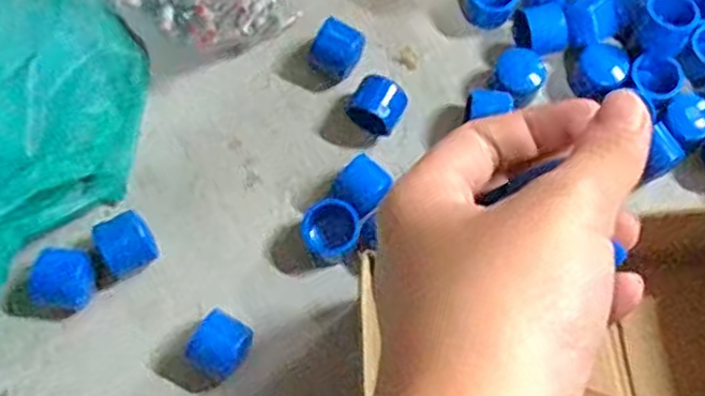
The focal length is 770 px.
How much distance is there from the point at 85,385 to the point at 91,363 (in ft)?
0.05

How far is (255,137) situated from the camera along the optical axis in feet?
1.85

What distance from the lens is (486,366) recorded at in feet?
0.44

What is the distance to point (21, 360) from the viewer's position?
1.672 ft

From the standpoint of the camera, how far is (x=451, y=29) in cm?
59.9

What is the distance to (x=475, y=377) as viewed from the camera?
0.13 meters

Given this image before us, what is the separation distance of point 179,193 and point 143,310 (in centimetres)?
8.5

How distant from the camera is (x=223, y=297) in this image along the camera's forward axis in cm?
52.9

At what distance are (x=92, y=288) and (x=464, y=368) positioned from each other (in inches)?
16.45

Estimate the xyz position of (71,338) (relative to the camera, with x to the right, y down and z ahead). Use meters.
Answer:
(-0.185, 0.093, 0.513)

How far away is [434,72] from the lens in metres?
0.59

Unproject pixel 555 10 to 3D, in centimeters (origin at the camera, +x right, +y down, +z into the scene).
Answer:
(15.2, -14.1, 56.9)

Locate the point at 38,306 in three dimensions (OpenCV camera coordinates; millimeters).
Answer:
(-205, 71, 509)

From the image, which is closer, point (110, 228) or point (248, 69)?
point (110, 228)

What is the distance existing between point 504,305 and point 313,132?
1.434 ft

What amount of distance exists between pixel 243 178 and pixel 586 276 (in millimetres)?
426

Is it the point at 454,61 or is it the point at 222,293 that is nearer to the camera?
the point at 222,293

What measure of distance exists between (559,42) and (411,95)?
0.387 ft

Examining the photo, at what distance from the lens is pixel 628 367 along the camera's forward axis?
51.5 centimetres

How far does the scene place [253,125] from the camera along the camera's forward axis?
0.57m

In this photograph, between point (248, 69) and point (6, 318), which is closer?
point (6, 318)
